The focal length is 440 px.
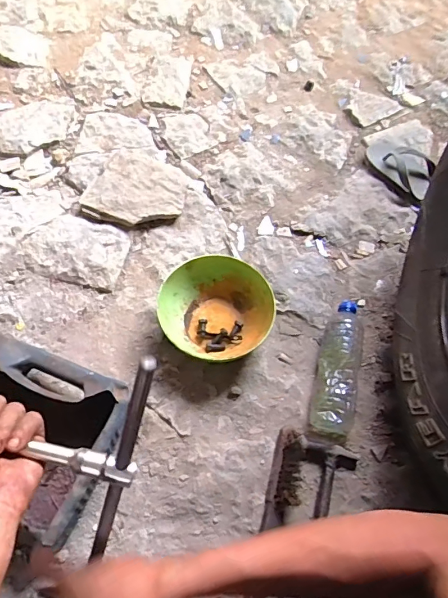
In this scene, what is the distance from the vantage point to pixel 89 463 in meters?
0.376

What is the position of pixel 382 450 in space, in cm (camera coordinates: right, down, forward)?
(24.8, 23.9, 69.4)

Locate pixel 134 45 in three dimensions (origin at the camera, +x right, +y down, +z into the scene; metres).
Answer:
(-0.224, -0.630, 1.108)

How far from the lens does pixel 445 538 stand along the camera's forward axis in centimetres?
34.9

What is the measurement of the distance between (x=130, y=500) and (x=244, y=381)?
0.252m

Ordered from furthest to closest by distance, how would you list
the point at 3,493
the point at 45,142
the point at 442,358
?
1. the point at 45,142
2. the point at 442,358
3. the point at 3,493

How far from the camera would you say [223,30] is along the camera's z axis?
1.168m

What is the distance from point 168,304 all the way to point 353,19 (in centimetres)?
100.8

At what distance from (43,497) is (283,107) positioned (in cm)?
94.2

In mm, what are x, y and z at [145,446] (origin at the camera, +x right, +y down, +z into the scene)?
(-123, 229, 681)

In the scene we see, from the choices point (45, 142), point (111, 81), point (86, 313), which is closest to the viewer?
point (86, 313)

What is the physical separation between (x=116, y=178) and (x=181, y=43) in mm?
499

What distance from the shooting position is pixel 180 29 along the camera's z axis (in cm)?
115.9

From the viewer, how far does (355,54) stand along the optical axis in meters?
1.174

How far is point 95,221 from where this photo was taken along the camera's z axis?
2.786ft

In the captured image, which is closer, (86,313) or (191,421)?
(191,421)

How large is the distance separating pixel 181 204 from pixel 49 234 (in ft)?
0.847

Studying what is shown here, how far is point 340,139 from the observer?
1017 mm

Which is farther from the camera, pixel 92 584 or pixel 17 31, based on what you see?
pixel 17 31

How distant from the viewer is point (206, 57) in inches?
44.15

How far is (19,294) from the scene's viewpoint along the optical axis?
30.60 inches

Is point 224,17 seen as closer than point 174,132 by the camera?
No

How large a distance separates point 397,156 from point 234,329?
51.6 centimetres
